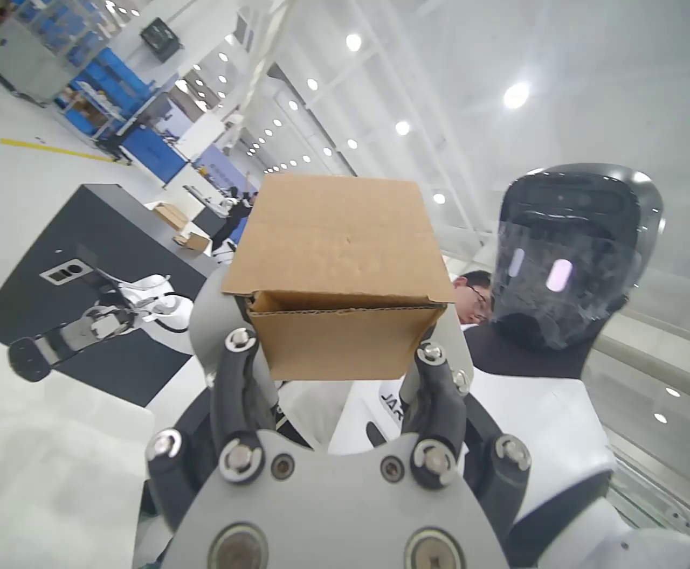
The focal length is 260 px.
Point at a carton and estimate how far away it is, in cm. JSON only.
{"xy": [335, 252], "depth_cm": 10.2}
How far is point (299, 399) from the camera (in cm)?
77.1
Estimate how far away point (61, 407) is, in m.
0.48
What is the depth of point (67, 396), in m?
0.51
